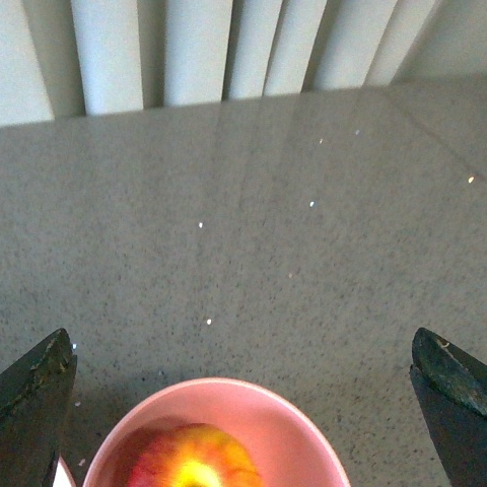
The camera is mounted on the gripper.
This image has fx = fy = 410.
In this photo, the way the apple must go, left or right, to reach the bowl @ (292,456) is right.
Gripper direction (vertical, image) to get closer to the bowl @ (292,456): down.
